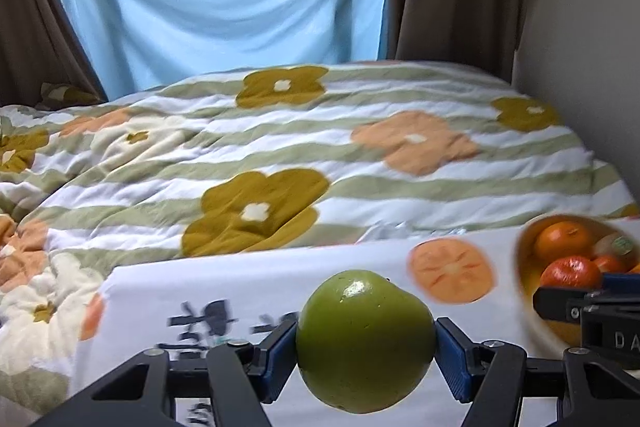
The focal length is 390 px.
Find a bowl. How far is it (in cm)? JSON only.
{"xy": [554, 335], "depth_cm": 27.2}
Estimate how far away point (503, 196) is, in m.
0.75
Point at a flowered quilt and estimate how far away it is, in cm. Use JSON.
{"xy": [233, 161], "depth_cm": 81.5}
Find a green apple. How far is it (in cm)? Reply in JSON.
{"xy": [366, 338], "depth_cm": 12.1}
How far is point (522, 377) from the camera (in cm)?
8.5
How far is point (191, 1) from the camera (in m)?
1.16
